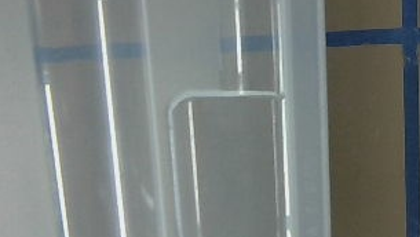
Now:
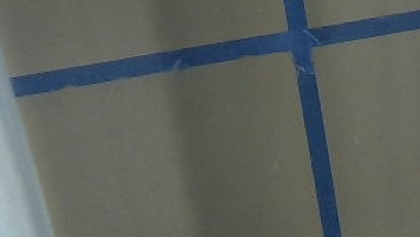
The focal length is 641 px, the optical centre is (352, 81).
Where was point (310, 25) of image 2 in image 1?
[419, 25]
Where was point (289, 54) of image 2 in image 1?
[400, 46]
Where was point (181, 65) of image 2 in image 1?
hidden
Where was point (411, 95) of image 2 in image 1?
out of view
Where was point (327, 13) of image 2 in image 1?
out of view
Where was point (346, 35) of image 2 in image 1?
out of view
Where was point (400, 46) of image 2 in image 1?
out of view
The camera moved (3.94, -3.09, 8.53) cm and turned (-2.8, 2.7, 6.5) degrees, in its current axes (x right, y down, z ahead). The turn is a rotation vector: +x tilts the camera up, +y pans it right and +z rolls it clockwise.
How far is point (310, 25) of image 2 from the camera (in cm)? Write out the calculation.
Same point in image 1: (419, 25)
Lens distortion: small
Without the rotation = (419, 25) rotated by (2.8, -2.7, -6.5) degrees = (380, -12)
Parallax in x = 380 - 310 = 70 px
Pixels from centre = 380 - 352 = 28 px
Depth = (focal length * move right - pixels from centre * move ahead) / parallax = (641 * 3.94 - 28 * 8.53) / 70 = (2525.54 - 238.84) / 70 = 2286.7 / 70 = 32.7 cm
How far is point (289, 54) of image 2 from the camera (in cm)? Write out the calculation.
Same point in image 1: (400, 46)
Lens distortion: small
Without the rotation = (400, 46) rotated by (2.8, -2.7, -6.5) degrees = (364, 11)
Parallax in x = 364 - 289 = 75 px
Pixels from centre = 364 - 352 = 12 px
Depth = (focal length * move right - pixels from centre * move ahead) / parallax = (641 * 3.94 - 12 * 8.53) / 75 = (2525.54 - 102.36) / 75 = 2423.18 / 75 = 32.3 cm
